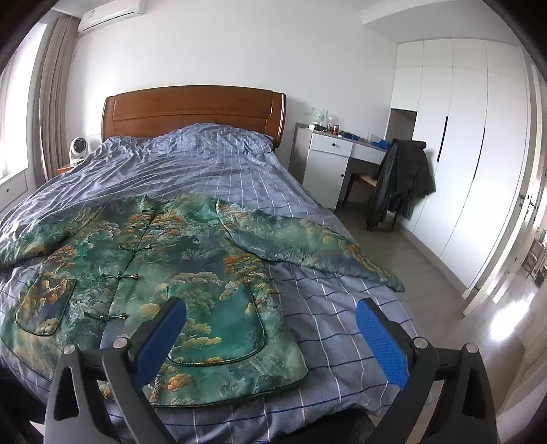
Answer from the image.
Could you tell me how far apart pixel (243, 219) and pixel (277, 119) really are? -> They're about 162.2 cm apart.
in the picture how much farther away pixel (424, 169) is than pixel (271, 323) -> Looks like 115.8 cm.
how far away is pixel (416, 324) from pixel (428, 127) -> About 215.1 cm.
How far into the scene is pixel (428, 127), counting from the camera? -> That's 144.5 cm.
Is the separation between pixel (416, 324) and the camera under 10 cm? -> no
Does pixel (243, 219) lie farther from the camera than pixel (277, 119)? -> no
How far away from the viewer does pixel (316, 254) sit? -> 43.9 cm or so.
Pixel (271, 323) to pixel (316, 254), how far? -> That's roughly 20.6 cm.
